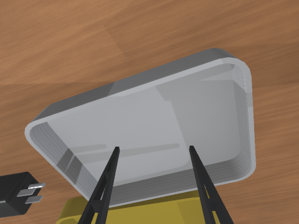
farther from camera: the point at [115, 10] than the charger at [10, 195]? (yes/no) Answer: No
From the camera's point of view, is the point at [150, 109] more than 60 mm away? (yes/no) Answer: Yes
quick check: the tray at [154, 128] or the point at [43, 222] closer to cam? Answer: The tray at [154, 128]
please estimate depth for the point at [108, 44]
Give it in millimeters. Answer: 114 mm
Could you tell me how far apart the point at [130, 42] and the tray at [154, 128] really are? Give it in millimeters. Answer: 73 mm
